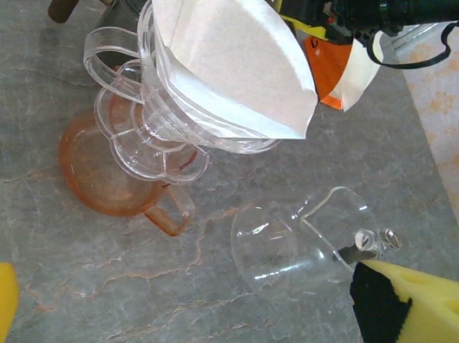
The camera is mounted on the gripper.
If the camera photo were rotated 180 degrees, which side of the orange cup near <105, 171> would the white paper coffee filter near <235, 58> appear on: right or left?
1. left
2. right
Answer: 1. left
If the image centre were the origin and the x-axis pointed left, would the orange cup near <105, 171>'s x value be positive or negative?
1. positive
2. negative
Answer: 1. positive
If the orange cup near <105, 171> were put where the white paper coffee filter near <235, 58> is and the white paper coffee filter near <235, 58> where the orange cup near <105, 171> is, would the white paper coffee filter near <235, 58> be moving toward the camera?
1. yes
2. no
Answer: 2. no
